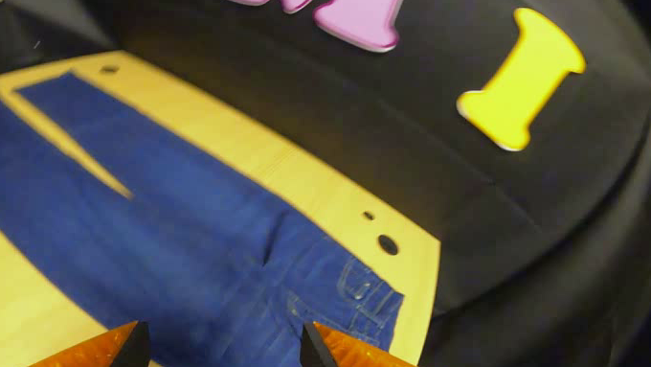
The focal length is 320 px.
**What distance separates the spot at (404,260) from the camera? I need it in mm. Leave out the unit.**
587

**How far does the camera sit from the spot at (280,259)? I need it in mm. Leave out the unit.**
430

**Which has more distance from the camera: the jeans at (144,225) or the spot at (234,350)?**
jeans at (144,225)

